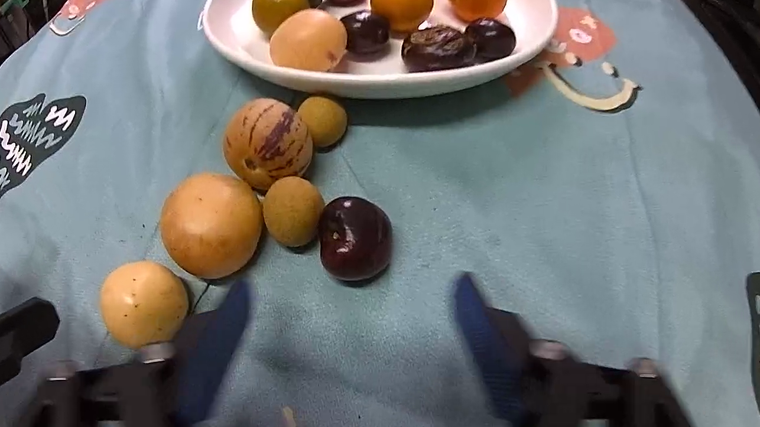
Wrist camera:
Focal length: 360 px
Would a person carrying the light-blue printed cloth @ column 477, row 183 over to the dark red plum have to move it toward the right or the left side of the photo?
Answer:
Left
Given a maximum jaw aperture of 0.5 inches, is the dark red plum narrow enough to be grasped between the jaws?
Answer:
No
